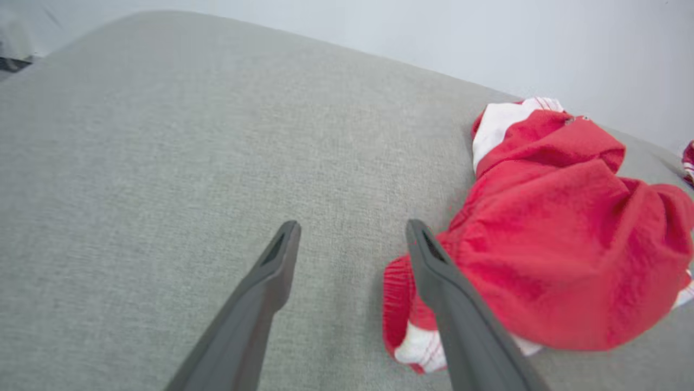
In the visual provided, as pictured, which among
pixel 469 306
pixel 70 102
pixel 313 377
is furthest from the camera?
pixel 70 102

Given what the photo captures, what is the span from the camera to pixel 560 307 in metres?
0.15

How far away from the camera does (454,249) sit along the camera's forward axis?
0.15 meters

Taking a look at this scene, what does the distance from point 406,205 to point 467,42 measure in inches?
22.54

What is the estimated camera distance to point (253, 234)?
0.16 m

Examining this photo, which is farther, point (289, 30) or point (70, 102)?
point (289, 30)

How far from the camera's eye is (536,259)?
0.15 meters

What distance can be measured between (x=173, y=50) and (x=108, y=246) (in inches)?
9.04

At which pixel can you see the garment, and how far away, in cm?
(547, 245), 16.1 cm

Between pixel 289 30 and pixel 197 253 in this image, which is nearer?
pixel 197 253

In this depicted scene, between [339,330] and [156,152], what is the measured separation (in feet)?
0.54

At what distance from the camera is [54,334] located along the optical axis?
0.11 metres

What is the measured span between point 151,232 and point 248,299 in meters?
0.11

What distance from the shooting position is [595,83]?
63.2 centimetres

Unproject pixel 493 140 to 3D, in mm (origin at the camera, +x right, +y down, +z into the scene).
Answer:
(126, -41, 223)

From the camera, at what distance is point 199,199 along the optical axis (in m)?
0.16

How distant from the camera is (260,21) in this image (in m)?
0.58

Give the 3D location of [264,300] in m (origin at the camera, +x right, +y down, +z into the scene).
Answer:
(-0.021, 0.029, 0.070)
